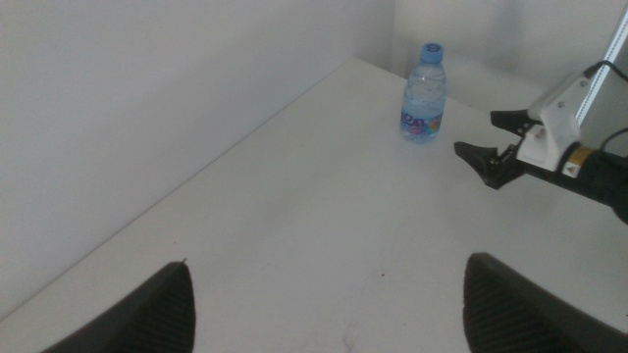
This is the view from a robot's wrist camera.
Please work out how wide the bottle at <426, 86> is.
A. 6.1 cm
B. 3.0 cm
A. 6.1 cm
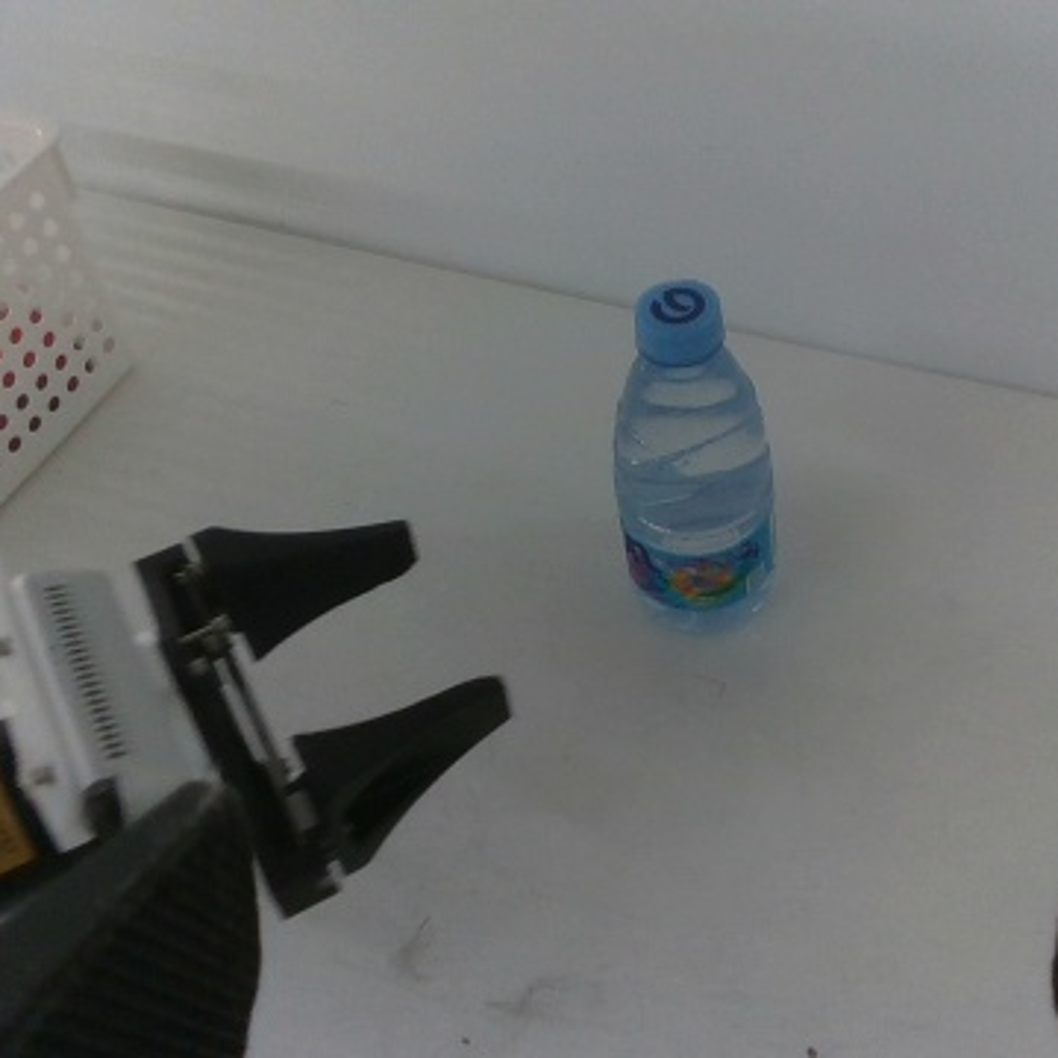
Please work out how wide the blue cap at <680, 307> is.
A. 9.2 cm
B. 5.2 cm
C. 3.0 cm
C. 3.0 cm
